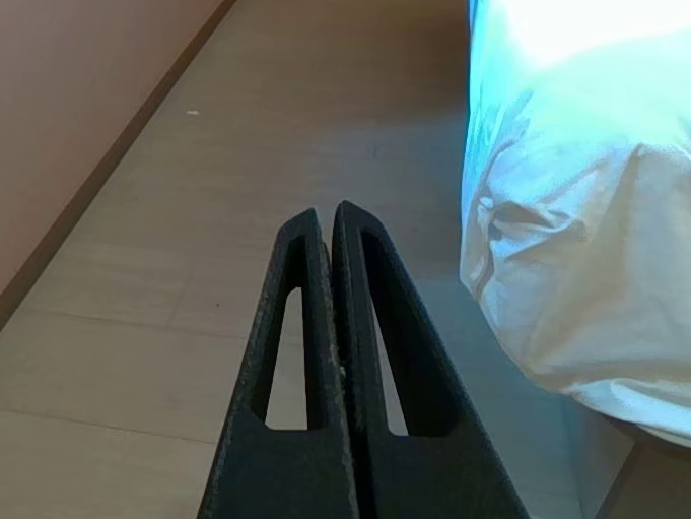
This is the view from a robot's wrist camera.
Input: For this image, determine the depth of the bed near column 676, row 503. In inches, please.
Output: Close to 28.7 inches.
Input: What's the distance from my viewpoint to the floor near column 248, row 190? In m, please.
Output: The camera is 1.377 metres from the floor near column 248, row 190.
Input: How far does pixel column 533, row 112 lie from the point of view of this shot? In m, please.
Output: About 0.510 metres.
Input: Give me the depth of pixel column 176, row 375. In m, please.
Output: Roughly 0.971 metres from the viewpoint.
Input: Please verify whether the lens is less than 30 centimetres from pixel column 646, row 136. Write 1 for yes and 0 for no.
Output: 0
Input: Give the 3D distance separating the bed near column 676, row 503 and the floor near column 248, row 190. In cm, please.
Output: Just about 93.9 centimetres.
